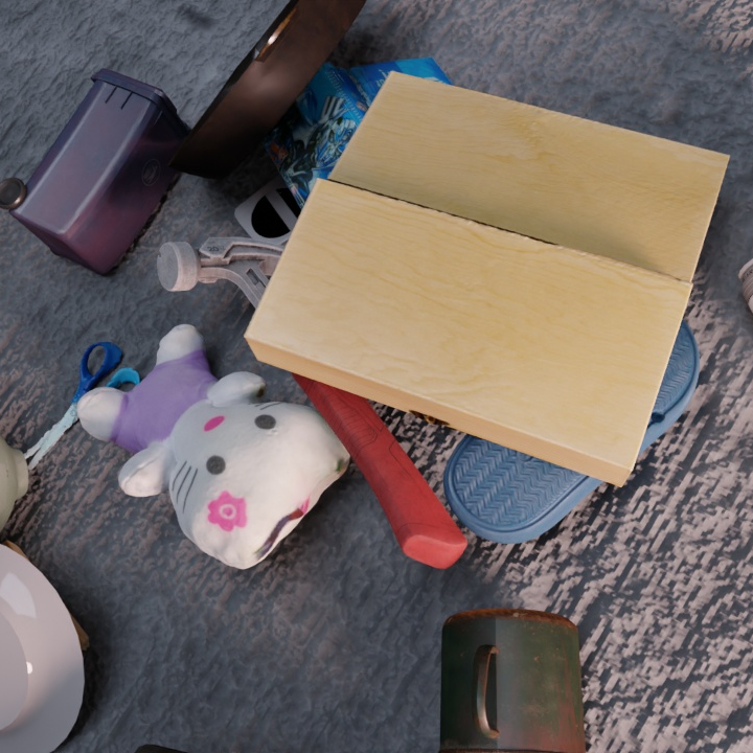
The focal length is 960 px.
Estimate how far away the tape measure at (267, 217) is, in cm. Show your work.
Opposite edges: (244, 231), (291, 195)
Real span parallel to the image plane ≈ 5.0 cm
Span in the image = √((291 − 244)² + (231 − 195)²) = 59 px
Distance from the camera = focal length × real span / span in the image = 960 × 5.0 / 59 = 81.4 cm
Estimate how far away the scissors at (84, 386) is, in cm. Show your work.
Opposite edges: (23, 457), (132, 368)
Real span parallel to the image plane ≈ 12.0 cm
Span in the image = √((132 − 23)² + (457 − 368)²) = 141 px
Distance from the camera = focal length × real span / span in the image = 960 × 12.0 / 141 = 81.7 cm
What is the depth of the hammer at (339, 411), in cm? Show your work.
Opposite edges: (169, 242), (458, 558)
Real span parallel to the image plane ≈ 29.8 cm
Span in the image = √((458 − 169)² + (558 − 242)²) = 428 px
Distance from the camera = focal length × real span / span in the image = 960 × 29.8 / 428 = 66.8 cm
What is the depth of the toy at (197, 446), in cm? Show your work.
Opposite edges: (94, 388), (290, 534)
Real span parallel to the image plane ≈ 17.9 cm
Span in the image = √((290 − 94)² + (534 − 388)²) = 244 px
Distance from the camera = focal length × real span / span in the image = 960 × 17.9 / 244 = 70.4 cm
